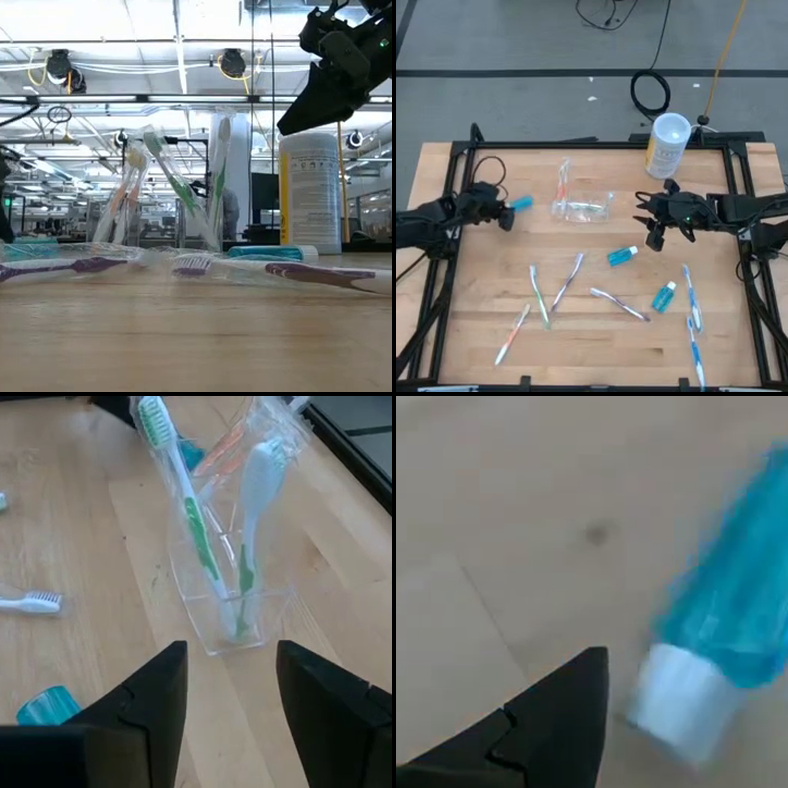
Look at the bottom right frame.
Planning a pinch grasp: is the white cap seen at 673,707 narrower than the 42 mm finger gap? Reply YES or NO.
YES
